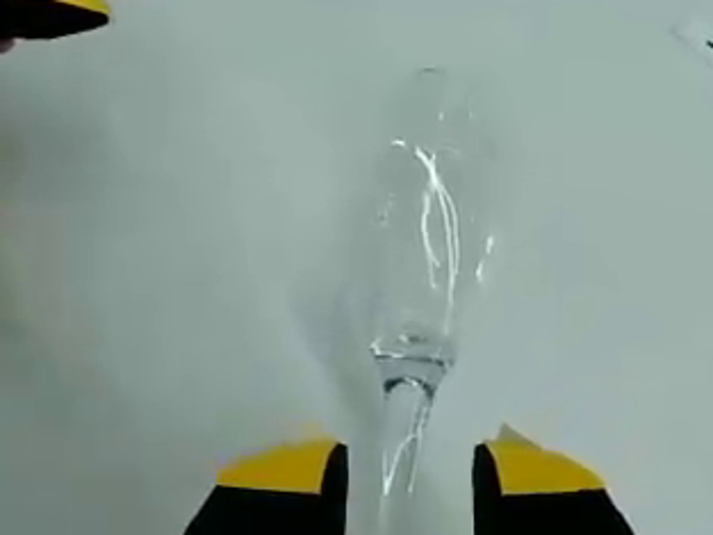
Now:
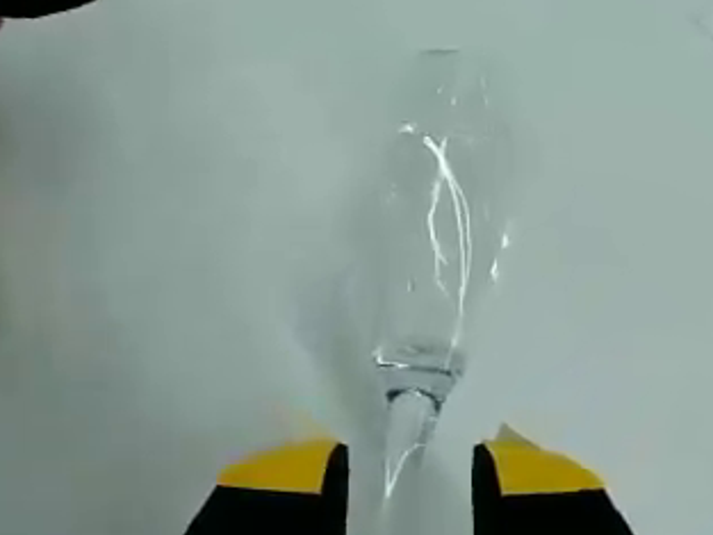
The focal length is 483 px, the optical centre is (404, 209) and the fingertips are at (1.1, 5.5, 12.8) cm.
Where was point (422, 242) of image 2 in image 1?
[416, 248]
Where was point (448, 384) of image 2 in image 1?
[439, 373]
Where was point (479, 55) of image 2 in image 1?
[466, 73]
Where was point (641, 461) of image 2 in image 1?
[638, 464]
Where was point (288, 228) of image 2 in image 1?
[288, 237]
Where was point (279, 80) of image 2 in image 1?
[277, 98]
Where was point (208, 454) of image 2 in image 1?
[208, 455]
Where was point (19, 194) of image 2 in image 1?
[30, 205]
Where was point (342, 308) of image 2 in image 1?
[343, 318]
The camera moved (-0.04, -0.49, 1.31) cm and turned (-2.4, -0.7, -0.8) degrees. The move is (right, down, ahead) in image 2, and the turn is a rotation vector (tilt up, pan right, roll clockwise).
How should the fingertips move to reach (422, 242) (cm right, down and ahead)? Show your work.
Match in image 1: (416, 248)
Lens distortion: small
Corrected for the turn = (416, 248) rotated by (2.4, 0.7, 0.8) degrees = (421, 228)
Disparity in y = 228 − 242 = -14 px
Pixels from centre = 228 − 209 = 19 px
Depth = (focal length × move down − pixels from centre × move ahead) / disparity = (483 × (-0.49) − 19 × 1.31) / (-14) = (-236.67 − 24.89) / (-14) = -261.56 / (-14) = 18.7 cm
Right of the camera = (x − centre x) × depth / focal length = (422 − 404) × 18.7 / 483 = 0.7 cm
Down from the camera = (y − centre y) × depth / focal length = (242 − 209) × 18.7 / 483 = 1.3 cm
Offset = (right, down, depth) − fingertips = (0.7, 1.3, 18.7) − (1.1, 5.5, 12.8) = (-0.4, -4.2, 5.9) cm
Between the fingers? no
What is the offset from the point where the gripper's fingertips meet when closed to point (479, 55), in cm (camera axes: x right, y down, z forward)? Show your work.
Match in image 1: (466, 73)
Lens distortion: small
Corrected for the turn = (466, 73) rotated by (2.4, 0.7, 0.8) degrees = (475, 52)
Disparity in x = 475 − 479 = -4 px, too small to triangulate
Depth by eye ≈ 24.8 cm
Right of the camera ≈ 4.0 cm
Down from the camera ≈ -8.3 cm
Offset = (right, down, depth) − fingertips = (4.0, -8.3, 24.8) − (1.1, 5.5, 12.8) = (2.9, -13.8, 12.0) cm
Between the fingers? no
